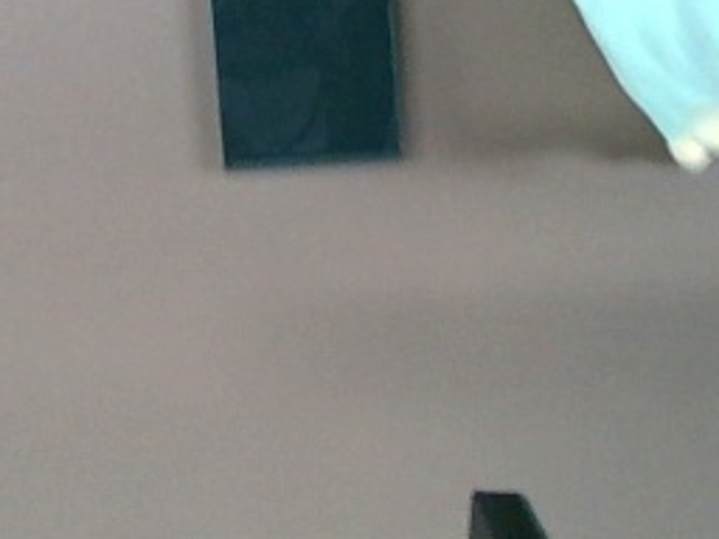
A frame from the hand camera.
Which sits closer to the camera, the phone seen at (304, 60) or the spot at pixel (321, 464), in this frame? That's the phone seen at (304, 60).
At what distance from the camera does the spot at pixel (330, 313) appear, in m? Maybe 0.468 meters.
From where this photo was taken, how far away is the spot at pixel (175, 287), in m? 0.460 meters.
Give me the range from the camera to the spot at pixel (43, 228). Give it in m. 0.447 meters from the camera.
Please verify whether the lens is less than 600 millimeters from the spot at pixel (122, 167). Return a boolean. True
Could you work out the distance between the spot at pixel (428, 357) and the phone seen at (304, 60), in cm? Roughly 14.0 centimeters.
